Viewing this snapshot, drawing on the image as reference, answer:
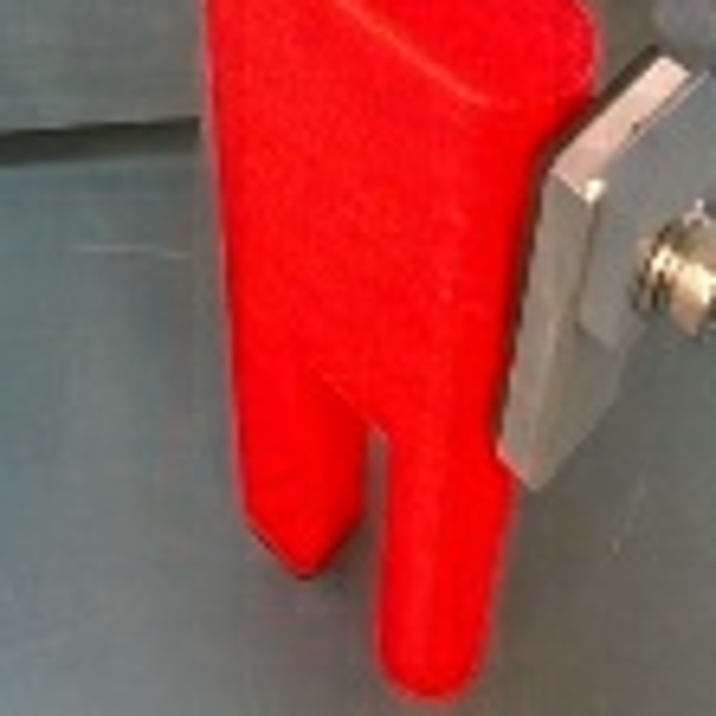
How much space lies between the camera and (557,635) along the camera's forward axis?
0.618 ft

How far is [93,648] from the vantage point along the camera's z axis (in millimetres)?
186

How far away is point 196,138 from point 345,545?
102 mm

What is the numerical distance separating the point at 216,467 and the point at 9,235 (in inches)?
3.04

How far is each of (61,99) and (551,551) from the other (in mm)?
148

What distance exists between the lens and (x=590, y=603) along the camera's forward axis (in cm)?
19.2

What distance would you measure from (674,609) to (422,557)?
0.06 metres

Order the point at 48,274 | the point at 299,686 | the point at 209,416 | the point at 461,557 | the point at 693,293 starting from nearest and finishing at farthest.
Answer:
the point at 693,293 → the point at 461,557 → the point at 299,686 → the point at 209,416 → the point at 48,274

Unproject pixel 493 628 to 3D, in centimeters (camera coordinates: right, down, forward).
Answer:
(2.5, 3.8, 18.9)

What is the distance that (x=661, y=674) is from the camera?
7.24 inches

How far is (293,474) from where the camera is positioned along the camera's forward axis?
17.6cm

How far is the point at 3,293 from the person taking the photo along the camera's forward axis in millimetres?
236

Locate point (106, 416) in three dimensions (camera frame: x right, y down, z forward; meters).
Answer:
(-0.054, 0.010, 0.216)

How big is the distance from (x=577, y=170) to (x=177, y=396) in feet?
0.43

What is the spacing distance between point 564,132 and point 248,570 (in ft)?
0.35

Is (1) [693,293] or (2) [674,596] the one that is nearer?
(1) [693,293]

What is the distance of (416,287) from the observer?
12.7 centimetres

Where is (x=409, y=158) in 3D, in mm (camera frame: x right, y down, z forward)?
(6, -17, 119)

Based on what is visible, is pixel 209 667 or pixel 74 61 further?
pixel 74 61

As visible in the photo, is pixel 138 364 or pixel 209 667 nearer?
pixel 209 667

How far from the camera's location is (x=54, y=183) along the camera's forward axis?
256mm

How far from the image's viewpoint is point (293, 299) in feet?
0.49

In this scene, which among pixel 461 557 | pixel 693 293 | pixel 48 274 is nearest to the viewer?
pixel 693 293
